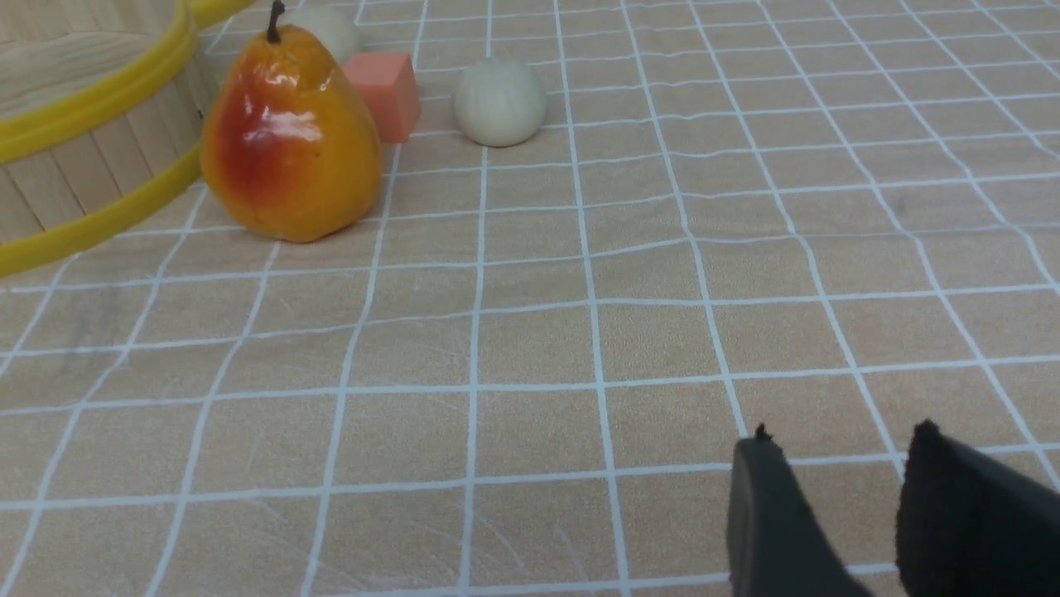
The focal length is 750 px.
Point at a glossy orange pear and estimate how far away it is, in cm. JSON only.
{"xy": [292, 150], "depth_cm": 32.3}
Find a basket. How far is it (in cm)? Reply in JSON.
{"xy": [108, 81], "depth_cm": 35.0}
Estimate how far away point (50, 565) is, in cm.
24.8
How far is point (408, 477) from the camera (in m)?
0.265
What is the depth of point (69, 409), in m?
0.294
